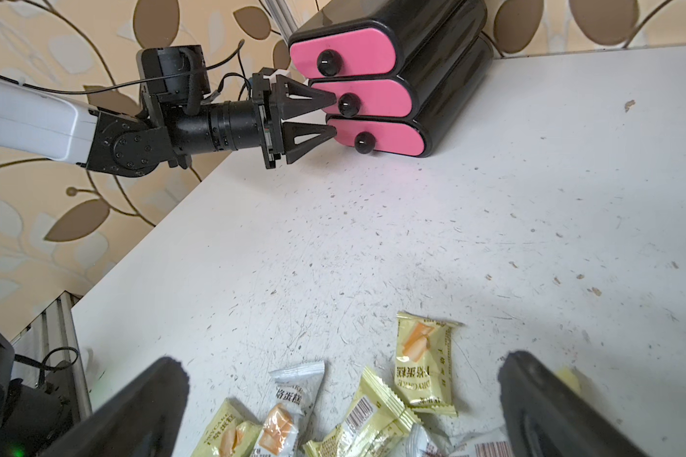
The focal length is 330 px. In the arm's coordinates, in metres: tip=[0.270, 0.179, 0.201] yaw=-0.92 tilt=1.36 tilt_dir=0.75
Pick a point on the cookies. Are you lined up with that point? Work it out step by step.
Cookies: pixel (371, 426)
Where the gripper would land if lowered vertically: below the image
Error right in the image ≈ -0.052 m
Error up in the image ≈ 0.041 m
Image right, in the arm's axes = (cos(yaw), sin(yaw)) = (cos(-0.92), sin(-0.92)) = (0.606, -0.796)
Image up, in the arm's axes = (-sin(yaw), cos(yaw)) = (0.796, 0.606)
Move = error right × image right + error up × image up = -0.052 × (0.606, -0.796) + 0.041 × (0.796, 0.606) = (0.001, 0.066) m
Target = tip + move = (0.270, 0.179) + (0.001, 0.066) = (0.271, 0.245) m
Length of the move = √(0.001² + 0.066²) = 0.066 m
Lined up (within 0.02 m)? 0.066 ≥ 0.02, so no
